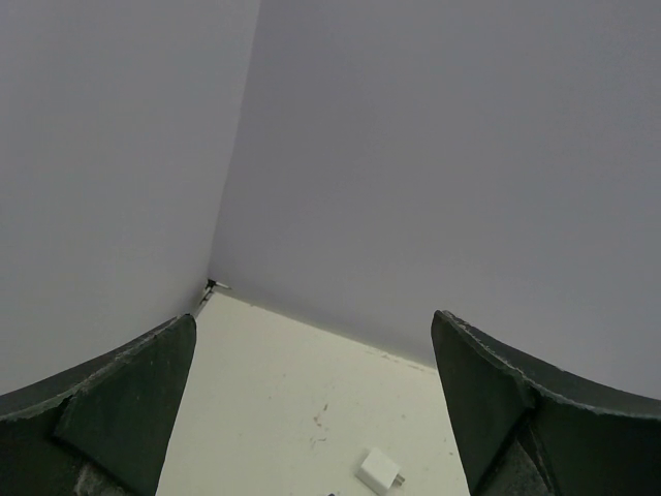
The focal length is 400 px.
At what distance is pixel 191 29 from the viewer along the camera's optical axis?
49.0 cm

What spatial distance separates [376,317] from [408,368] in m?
0.134

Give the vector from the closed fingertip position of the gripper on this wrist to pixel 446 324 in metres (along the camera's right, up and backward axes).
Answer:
(0.044, 0.000, 0.017)

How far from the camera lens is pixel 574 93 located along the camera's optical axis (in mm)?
646

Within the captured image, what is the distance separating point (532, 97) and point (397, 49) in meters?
0.238

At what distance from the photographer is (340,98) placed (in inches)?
28.13

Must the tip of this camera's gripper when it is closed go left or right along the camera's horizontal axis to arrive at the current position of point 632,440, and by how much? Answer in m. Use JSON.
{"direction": "right", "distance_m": 0.047}

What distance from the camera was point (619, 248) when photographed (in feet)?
2.505

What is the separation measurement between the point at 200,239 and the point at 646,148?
0.819 meters

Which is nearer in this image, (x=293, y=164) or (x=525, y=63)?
(x=525, y=63)

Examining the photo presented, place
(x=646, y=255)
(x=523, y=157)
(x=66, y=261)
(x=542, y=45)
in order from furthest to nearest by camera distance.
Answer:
(x=646, y=255)
(x=523, y=157)
(x=542, y=45)
(x=66, y=261)

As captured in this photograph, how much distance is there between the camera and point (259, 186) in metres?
0.827

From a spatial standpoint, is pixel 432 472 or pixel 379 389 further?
pixel 379 389

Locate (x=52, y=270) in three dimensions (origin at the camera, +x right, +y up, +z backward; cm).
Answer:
(-28.3, -1.9, -39.5)

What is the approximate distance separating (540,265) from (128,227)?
74.1cm

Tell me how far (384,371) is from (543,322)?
363mm

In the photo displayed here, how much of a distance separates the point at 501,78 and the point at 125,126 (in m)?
0.565

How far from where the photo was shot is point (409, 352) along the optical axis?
976mm

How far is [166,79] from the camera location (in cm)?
47.5

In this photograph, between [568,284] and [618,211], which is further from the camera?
[568,284]

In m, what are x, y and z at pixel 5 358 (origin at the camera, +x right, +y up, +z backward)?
(-0.312, -0.100, -0.374)

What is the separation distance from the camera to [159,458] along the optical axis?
0.378 feet

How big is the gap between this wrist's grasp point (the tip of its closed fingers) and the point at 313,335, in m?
0.778

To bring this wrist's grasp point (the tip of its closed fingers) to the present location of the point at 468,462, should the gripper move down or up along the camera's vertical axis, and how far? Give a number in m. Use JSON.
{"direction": "down", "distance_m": 0.035}

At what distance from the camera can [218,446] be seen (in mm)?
638

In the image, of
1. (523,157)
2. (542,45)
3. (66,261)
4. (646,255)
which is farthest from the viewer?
(646,255)

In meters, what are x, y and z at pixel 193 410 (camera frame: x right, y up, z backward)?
(-0.242, -0.269, -0.675)
